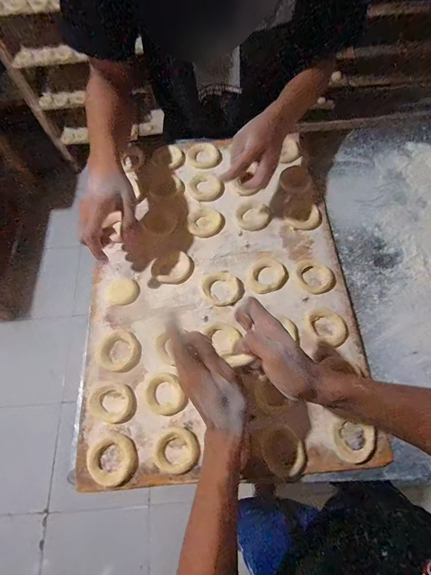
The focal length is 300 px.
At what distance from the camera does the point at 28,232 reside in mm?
1696

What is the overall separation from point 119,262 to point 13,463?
1417 mm

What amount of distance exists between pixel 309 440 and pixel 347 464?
5.2cm

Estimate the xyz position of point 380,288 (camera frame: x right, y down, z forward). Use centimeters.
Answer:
(27.6, 0.2, 49.8)

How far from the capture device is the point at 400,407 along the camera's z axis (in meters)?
0.323

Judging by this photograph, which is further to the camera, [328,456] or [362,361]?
[362,361]

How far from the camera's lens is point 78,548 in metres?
1.279

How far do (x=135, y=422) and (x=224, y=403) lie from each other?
179 millimetres

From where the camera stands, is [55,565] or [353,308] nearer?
[353,308]

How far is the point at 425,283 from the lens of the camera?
0.499 m

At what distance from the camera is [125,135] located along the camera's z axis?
60.7 centimetres

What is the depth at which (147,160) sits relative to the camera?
2.031ft

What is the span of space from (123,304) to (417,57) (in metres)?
0.712

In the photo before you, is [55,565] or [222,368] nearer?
[222,368]

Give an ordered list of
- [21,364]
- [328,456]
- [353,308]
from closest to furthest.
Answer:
[328,456], [353,308], [21,364]

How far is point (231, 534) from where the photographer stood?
0.306 metres

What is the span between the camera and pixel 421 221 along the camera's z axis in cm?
54.6

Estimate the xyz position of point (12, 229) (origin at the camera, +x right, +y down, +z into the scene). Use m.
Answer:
(-1.097, -0.312, 1.610)

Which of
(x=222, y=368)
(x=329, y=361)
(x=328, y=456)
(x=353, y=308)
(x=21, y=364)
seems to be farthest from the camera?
(x=21, y=364)

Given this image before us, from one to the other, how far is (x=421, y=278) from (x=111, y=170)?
0.526 meters

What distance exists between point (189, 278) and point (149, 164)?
27.1 centimetres

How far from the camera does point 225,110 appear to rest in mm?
579

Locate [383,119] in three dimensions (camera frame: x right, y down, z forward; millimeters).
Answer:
(353, -352, 626)
